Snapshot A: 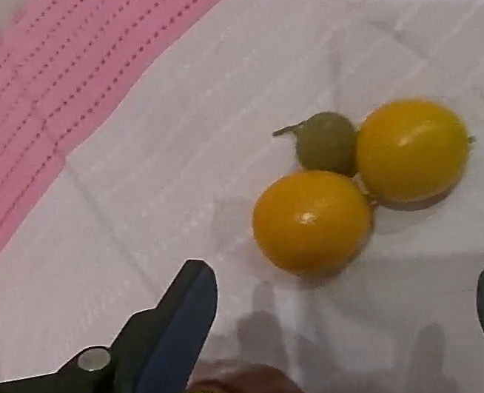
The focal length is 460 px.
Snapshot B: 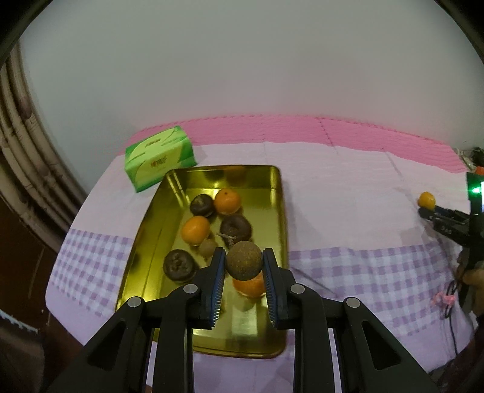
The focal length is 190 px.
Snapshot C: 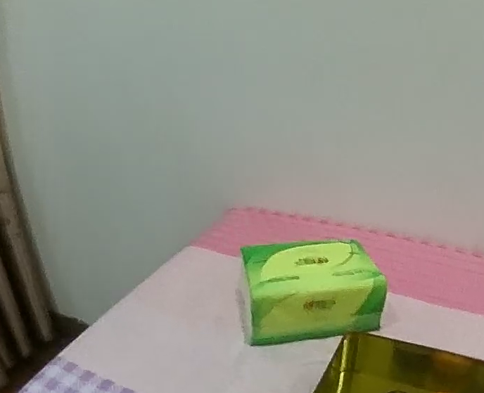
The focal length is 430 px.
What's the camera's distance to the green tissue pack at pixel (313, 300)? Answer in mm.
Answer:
Roughly 386 millimetres.
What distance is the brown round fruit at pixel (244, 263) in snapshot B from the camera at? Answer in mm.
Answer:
It's about 106 millimetres away.
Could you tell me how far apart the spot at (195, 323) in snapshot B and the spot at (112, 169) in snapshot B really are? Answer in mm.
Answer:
They're about 485 millimetres apart.
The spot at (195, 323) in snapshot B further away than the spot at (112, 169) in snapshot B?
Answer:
No
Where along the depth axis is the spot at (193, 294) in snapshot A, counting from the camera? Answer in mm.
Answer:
Looks like 107 millimetres.
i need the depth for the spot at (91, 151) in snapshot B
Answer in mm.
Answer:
The depth is 568 millimetres.
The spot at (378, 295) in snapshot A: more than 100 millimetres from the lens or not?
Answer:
Yes
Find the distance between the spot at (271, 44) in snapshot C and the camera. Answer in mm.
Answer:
Looks like 590 millimetres.
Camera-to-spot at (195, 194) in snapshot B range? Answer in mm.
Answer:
Around 302 millimetres.
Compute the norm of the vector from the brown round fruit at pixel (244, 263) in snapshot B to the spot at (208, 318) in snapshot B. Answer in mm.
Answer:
The distance is about 47 millimetres.
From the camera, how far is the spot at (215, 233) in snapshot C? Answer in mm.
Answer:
Roughly 633 millimetres.
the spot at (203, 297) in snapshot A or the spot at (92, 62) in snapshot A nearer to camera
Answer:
Going with the spot at (203, 297) in snapshot A.
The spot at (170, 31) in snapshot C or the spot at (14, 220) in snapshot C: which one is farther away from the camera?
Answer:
The spot at (14, 220) in snapshot C is further.
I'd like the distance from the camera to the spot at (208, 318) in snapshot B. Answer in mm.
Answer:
Somewhere near 62 millimetres.
